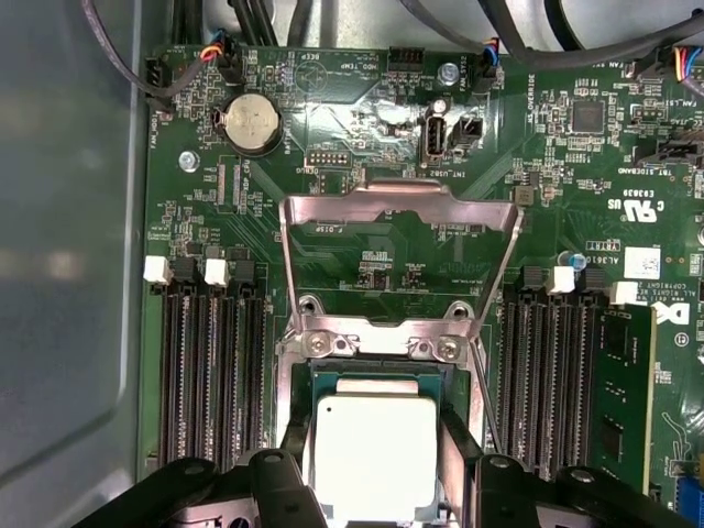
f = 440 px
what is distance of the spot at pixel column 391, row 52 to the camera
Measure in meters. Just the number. 0.156
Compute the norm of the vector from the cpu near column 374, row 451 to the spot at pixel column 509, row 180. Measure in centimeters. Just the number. 10.8
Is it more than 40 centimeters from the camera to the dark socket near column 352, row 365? no
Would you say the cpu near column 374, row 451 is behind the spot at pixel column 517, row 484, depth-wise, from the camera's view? yes
